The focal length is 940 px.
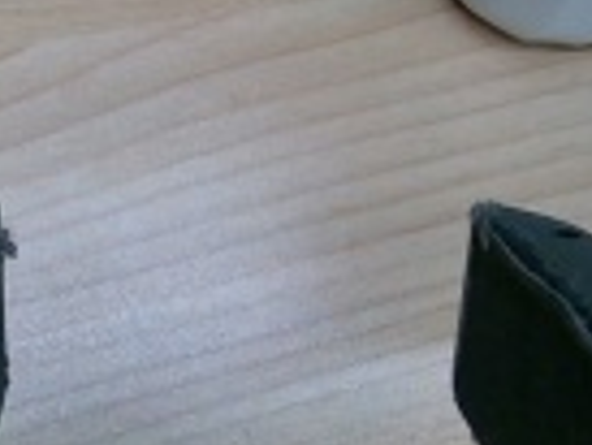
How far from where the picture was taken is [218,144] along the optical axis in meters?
0.17

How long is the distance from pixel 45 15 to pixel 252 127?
0.05 meters

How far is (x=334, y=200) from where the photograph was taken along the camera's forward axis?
17.0 centimetres

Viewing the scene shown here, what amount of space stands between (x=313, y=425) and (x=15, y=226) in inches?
2.27

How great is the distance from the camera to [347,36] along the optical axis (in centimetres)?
19.2

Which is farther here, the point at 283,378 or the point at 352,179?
the point at 352,179

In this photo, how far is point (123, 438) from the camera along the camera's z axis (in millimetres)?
138

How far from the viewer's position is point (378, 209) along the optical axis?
171 mm

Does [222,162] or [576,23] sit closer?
[222,162]

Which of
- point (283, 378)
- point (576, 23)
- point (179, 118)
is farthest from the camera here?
point (576, 23)

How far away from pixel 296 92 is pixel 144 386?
0.220 ft

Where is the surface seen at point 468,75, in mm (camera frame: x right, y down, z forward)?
(33, -29, 194)

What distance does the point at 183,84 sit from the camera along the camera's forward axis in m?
0.17

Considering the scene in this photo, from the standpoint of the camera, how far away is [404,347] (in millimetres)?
158

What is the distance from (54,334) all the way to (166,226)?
0.091ft

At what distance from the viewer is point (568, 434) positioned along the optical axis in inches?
3.30

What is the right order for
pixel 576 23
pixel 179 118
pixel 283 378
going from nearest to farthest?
pixel 283 378 < pixel 179 118 < pixel 576 23

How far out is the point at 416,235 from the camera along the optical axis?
0.560 ft

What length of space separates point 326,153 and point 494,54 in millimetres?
47

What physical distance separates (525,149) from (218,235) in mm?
65

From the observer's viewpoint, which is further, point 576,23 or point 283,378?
point 576,23

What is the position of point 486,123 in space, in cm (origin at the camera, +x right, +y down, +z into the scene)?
(3.6, -1.9, 18.9)

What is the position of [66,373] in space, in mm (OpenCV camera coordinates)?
(-35, 23, 140)
